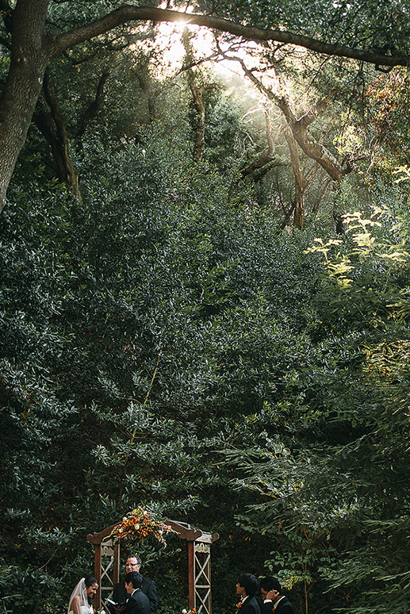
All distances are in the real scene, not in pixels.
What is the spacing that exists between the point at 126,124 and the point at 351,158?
218 inches

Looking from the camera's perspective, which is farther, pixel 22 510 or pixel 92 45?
pixel 92 45

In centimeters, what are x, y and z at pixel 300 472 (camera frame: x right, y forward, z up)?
(89, 562, -155)

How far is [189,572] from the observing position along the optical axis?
697cm

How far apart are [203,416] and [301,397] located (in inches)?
70.4

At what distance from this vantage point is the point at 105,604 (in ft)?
25.6

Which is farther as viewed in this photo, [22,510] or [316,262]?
[316,262]

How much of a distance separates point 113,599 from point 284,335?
483 centimetres

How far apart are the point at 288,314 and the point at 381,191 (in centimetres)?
380

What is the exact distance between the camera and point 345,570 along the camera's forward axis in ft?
14.7

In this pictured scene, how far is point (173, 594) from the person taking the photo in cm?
946

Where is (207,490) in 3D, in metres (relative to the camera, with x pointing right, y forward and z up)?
(0.04, 10.29, -3.14)

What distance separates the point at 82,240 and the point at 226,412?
144 inches

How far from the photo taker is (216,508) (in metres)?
9.97

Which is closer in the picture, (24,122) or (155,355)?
(24,122)

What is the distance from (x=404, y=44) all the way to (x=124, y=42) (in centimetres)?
682

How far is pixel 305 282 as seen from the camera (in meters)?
12.0

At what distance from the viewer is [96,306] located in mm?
8557

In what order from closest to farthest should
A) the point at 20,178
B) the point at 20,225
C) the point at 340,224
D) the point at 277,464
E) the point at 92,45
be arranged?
the point at 277,464
the point at 20,225
the point at 20,178
the point at 92,45
the point at 340,224

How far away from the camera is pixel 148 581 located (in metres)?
6.05

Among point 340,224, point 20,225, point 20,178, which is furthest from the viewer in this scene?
point 340,224

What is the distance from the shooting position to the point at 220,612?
30.6 ft

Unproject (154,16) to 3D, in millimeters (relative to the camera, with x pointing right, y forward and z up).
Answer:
(-682, 7914, 3907)
